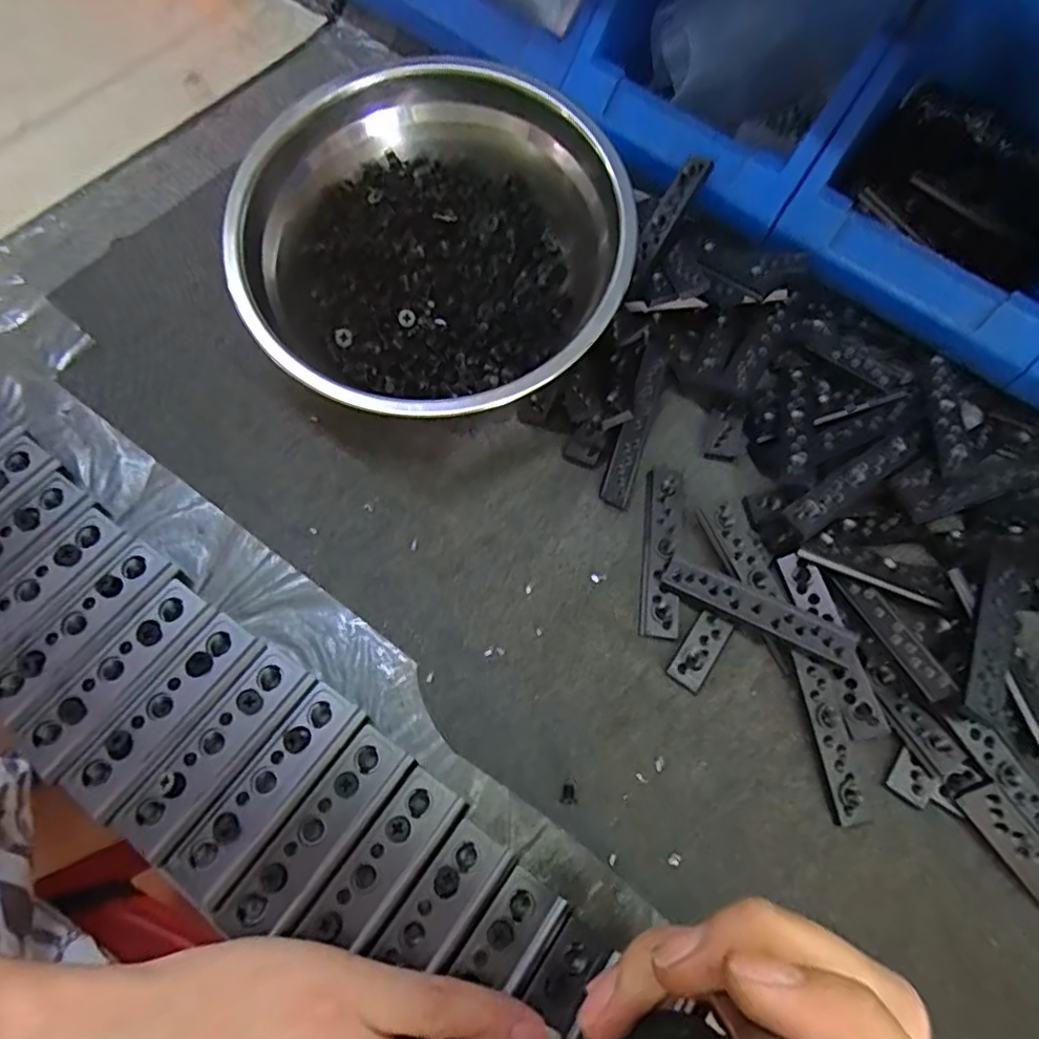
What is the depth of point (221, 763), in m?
0.261
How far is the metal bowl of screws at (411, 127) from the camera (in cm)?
32.9
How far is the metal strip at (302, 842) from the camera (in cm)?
25.5
